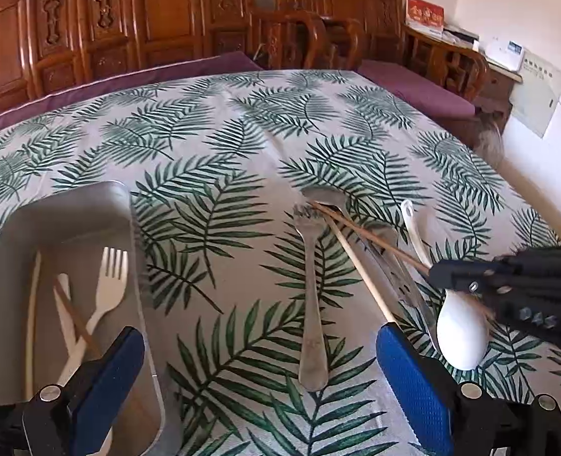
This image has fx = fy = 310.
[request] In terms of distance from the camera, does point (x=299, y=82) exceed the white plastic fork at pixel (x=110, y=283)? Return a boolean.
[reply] true
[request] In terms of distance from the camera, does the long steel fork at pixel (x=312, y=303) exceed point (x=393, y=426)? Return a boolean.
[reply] true
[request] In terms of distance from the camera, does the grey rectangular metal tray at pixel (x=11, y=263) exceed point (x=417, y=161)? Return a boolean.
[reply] false
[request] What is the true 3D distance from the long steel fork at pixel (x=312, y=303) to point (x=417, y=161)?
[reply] Just about 11.1 in.
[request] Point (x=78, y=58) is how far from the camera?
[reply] The depth is 33.7 in.
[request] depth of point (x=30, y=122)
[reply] It's 16.7 in away.
